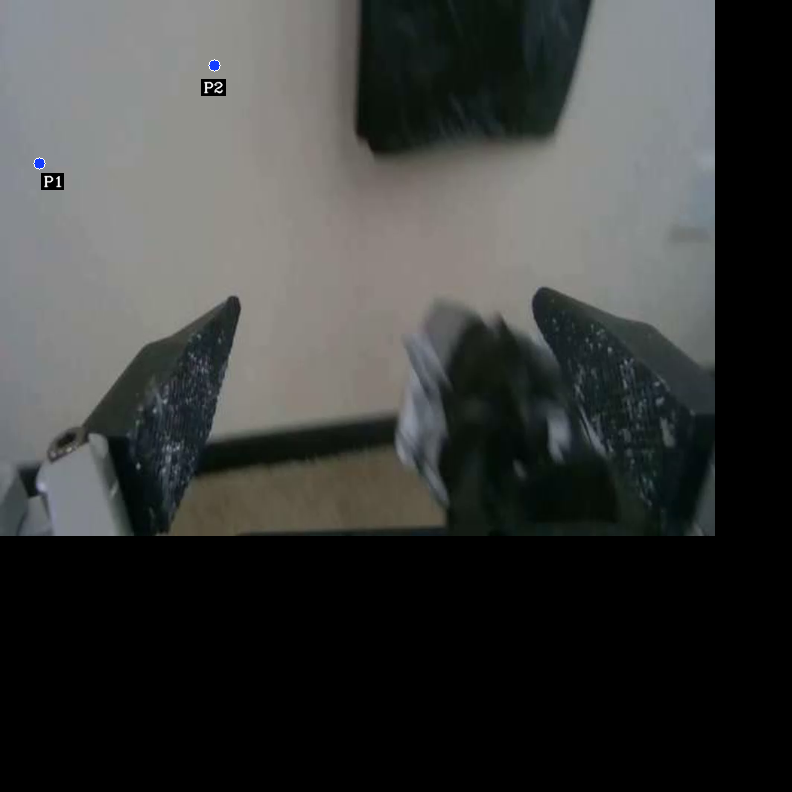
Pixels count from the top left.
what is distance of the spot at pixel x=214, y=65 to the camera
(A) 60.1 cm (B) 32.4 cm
B
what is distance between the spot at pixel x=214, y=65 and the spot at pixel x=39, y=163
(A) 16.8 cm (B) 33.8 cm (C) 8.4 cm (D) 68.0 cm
A
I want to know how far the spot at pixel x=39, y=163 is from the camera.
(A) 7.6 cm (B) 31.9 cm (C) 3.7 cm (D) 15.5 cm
B
